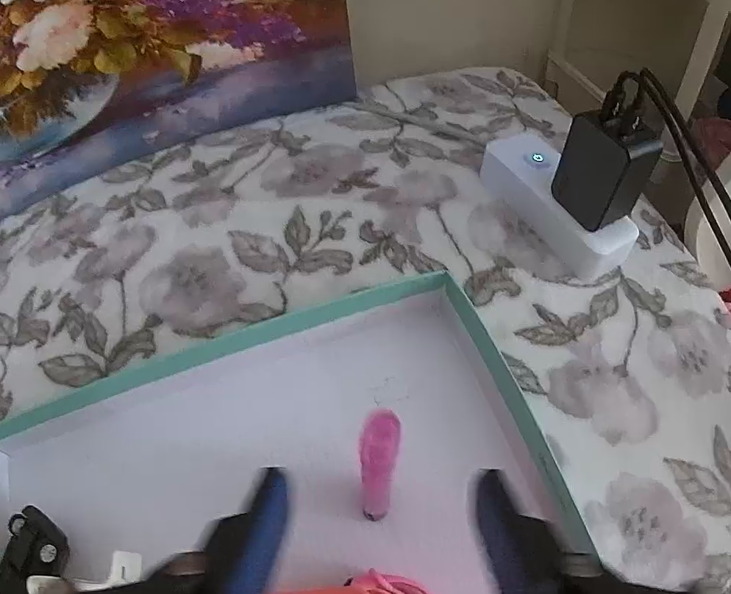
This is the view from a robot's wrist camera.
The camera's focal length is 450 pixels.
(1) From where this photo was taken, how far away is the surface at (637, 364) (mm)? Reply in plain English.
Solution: The surface at (637, 364) has a depth from the camera of 224 mm.
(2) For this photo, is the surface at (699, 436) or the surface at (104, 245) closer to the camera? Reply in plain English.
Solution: In this photo, of the surface at (699, 436) and the surface at (104, 245), the one closer to the camera is the surface at (699, 436).
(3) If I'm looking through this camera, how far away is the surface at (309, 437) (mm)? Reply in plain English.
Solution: The estimated depth of the surface at (309, 437) from the camera is 207 mm.
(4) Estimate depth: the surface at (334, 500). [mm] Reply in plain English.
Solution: Measured from the camera, the surface at (334, 500) is 188 mm away.
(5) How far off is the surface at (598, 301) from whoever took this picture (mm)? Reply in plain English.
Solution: The range from the camera to the surface at (598, 301) is 251 mm.
